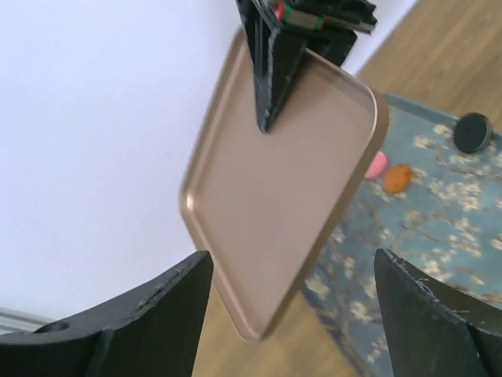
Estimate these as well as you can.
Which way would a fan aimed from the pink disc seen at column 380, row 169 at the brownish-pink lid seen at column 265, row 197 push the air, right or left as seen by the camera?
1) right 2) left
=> 2) left
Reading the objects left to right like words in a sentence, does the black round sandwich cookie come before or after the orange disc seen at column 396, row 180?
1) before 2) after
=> 2) after
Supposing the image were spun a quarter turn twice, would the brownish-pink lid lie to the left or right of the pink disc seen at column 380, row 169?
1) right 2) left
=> 1) right
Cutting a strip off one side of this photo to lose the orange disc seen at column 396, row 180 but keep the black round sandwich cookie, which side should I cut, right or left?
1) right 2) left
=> 2) left
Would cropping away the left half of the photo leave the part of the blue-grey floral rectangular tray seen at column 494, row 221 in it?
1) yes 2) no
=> 1) yes
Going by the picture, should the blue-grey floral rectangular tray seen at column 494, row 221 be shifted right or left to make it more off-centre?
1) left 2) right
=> 2) right
